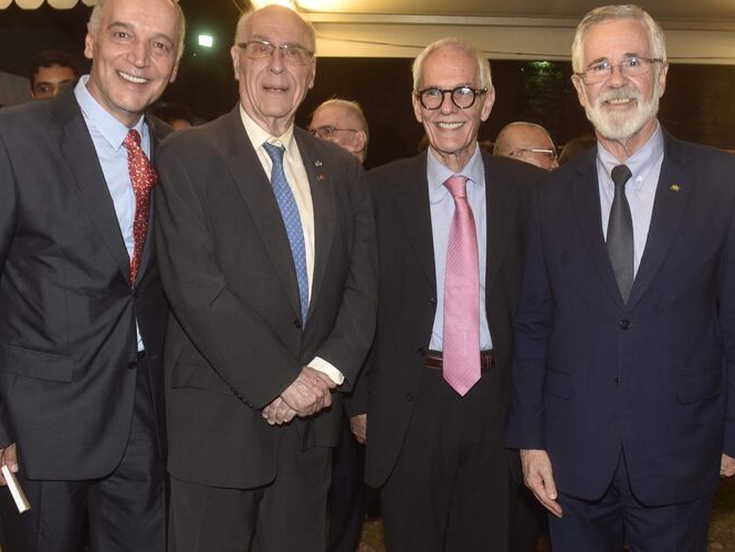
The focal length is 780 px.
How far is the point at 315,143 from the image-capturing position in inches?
92.7

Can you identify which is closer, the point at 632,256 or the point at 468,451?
the point at 632,256

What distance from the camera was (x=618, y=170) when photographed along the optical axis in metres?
2.06

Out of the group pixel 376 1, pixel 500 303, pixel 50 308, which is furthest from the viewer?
pixel 376 1

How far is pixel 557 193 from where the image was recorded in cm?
220

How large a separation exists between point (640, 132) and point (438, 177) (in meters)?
0.64

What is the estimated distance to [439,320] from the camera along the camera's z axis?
240 centimetres

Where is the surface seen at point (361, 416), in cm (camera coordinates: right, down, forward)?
(-2, 46, 256)

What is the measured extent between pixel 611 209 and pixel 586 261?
15cm

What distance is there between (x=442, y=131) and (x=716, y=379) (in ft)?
3.51

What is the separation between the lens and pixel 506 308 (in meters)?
2.39

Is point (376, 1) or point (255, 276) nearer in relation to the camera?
point (255, 276)

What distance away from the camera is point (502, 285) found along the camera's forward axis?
7.86 feet

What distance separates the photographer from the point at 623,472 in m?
2.07

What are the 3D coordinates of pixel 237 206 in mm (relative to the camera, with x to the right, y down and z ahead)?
(-350, -187, 2074)

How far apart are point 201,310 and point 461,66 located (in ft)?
3.74

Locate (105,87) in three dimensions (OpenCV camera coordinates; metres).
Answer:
(-0.72, -0.51, 2.10)

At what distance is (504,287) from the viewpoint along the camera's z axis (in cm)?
240

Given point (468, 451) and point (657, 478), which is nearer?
point (657, 478)

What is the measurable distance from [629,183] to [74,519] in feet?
5.77

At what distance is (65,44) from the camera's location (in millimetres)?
5951

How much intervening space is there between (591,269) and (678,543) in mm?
752

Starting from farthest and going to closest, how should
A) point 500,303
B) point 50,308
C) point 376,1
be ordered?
1. point 376,1
2. point 500,303
3. point 50,308
